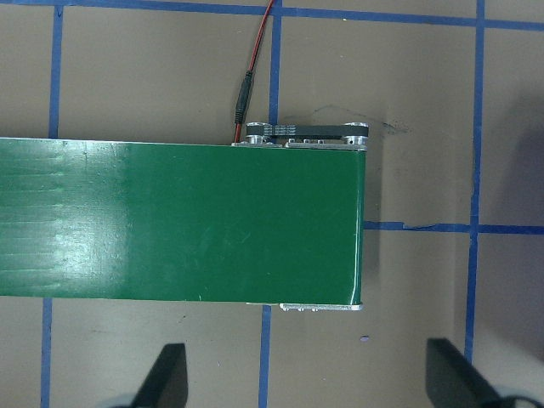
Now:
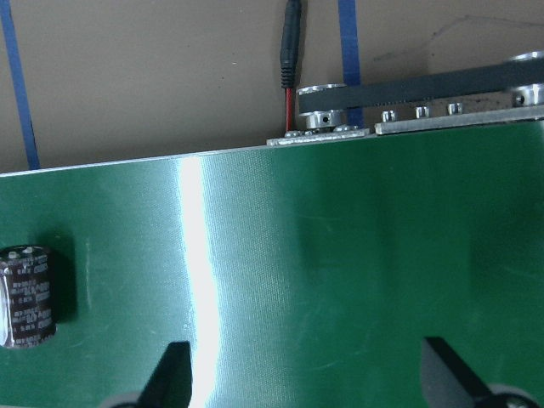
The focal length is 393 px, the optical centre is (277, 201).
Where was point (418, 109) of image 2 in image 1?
[305, 139]
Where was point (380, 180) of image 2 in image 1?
[285, 169]
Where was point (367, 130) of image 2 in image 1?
[281, 145]
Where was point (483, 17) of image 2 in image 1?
[338, 107]
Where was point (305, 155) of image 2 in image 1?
[250, 153]
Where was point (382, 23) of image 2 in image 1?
[290, 100]
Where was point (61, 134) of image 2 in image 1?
[79, 126]
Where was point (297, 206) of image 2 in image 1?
[243, 178]
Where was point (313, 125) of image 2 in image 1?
[252, 142]
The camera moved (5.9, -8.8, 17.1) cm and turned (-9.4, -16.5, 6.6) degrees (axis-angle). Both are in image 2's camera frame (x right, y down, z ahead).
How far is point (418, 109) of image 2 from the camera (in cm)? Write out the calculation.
Match in image 1: (305, 139)
Lens distortion: small
With the camera's turn undone = (305, 139) rotated by (9.4, 16.5, -6.6) degrees = (416, 54)
Shift in y = 54 − 109 = -55 px
Pixels from centre = 54 − 201 = -147 px
Depth = (focal length × move down − pixels from centre × move ahead) ÷ shift = (393 × (-8.8) − (-147) × 17.1) ÷ (-55) = (-3458.4 − (-2513.7)) ÷ (-55) = -944.7 ÷ (-55) = 17.2 cm
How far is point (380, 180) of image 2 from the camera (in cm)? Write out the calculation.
Match in image 1: (285, 169)
Lens distortion: small
With the camera's turn undone = (285, 169) rotated by (9.4, 16.5, -6.6) degrees = (396, 91)
Shift in y = 91 − 180 = -89 px
Pixels from centre = 91 − 201 = -110 px
Depth = (focal length × move down − pixels from centre × move ahead) ÷ shift = (393 × (-8.8) − (-110) × 17.1) ÷ (-89) = (-3458.4 − (-1881)) ÷ (-89) = -1577.4 ÷ (-89) = 17.7 cm
